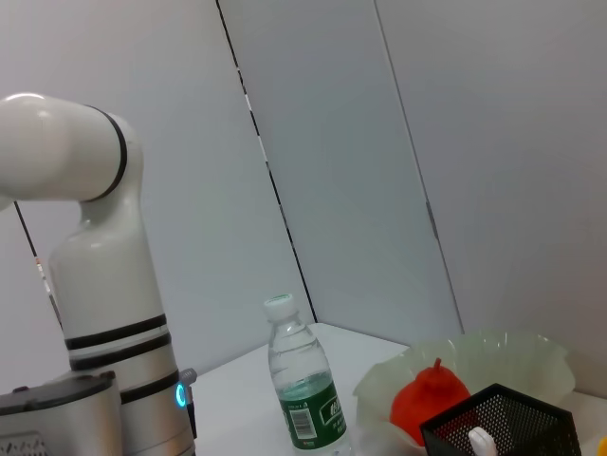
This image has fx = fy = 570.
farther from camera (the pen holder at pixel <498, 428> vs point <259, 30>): point <259, 30>
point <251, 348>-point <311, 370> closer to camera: point <311, 370>
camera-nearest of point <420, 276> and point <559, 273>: point <559, 273>
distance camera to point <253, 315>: 103 cm
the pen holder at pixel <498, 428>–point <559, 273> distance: 20 cm
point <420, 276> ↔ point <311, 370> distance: 24 cm
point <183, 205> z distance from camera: 97 cm
